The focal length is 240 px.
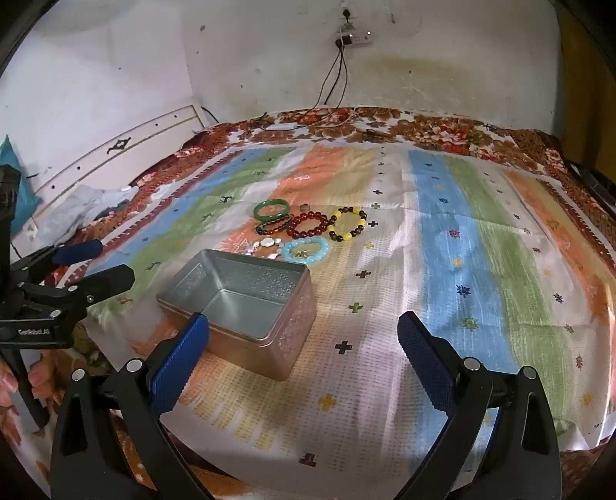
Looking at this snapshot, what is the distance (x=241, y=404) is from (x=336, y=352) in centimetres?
10.3

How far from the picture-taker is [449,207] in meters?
0.395

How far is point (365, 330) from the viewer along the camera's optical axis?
0.738 feet

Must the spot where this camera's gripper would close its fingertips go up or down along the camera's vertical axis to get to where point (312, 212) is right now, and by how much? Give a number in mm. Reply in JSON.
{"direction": "up", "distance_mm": 109}

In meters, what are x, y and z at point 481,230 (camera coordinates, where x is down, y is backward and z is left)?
(-0.038, -0.334, -0.309)

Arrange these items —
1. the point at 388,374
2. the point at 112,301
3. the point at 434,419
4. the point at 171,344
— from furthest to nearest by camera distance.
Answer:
the point at 112,301
the point at 388,374
the point at 434,419
the point at 171,344

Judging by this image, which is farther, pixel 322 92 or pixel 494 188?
pixel 322 92

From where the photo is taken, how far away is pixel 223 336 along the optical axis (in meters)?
0.176

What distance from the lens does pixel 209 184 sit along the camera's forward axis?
619mm

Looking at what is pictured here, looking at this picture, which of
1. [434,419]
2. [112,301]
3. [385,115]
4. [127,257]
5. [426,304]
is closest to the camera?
[434,419]

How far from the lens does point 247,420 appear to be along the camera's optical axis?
163mm

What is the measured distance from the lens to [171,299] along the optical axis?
224 millimetres

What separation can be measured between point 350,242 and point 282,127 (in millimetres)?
865

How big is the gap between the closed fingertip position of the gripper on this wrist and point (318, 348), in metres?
0.107

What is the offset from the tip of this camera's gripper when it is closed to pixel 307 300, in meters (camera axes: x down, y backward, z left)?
(0.009, -0.092, 0.001)

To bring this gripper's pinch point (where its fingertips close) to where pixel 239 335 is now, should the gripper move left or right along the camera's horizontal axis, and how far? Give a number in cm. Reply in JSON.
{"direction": "left", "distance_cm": 5.2}

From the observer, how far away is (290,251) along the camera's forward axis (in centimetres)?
35.1

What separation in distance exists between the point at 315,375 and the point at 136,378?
17.1cm

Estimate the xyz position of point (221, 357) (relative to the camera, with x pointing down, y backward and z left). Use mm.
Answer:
(110, -218, 89)

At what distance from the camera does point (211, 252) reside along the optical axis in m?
0.264

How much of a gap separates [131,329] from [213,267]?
0.509 ft

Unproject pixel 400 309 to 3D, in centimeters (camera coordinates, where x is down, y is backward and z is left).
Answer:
(6.3, -24.2, -10.3)

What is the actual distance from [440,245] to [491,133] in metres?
0.865

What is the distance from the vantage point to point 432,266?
0.960 feet

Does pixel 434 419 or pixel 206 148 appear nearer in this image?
pixel 434 419

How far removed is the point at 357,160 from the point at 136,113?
1.091 meters
